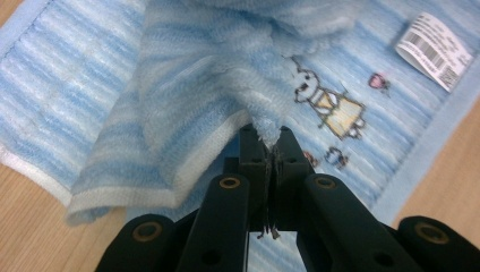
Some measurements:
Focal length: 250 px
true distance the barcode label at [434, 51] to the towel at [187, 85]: 14.2 centimetres
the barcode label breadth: 4.0 centimetres
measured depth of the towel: 11.7 centimetres
